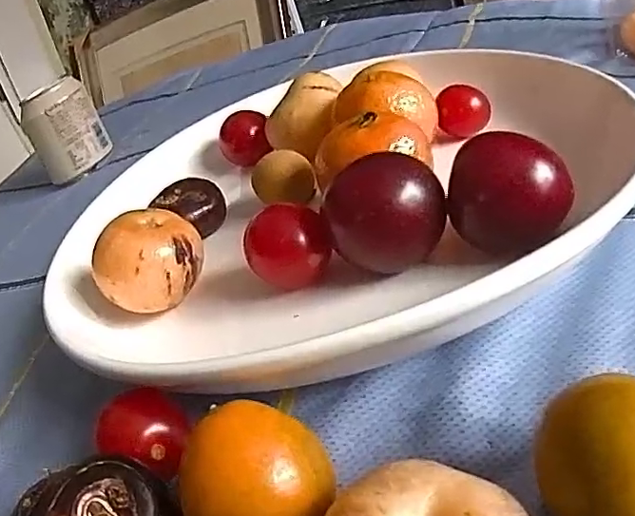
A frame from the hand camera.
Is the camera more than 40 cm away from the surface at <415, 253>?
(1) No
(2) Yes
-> 1
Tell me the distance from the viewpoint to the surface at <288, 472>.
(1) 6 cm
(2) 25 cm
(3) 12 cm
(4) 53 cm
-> 3
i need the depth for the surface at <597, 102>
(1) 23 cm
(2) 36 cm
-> 1
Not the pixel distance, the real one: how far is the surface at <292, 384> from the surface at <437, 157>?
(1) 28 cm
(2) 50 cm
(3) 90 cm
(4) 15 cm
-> 4
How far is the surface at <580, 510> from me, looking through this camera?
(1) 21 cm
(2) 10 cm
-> 2
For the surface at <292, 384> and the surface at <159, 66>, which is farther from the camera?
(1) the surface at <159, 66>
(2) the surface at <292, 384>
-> 1
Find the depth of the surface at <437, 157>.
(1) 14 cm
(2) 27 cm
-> 2
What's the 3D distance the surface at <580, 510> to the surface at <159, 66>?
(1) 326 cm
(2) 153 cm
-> 2
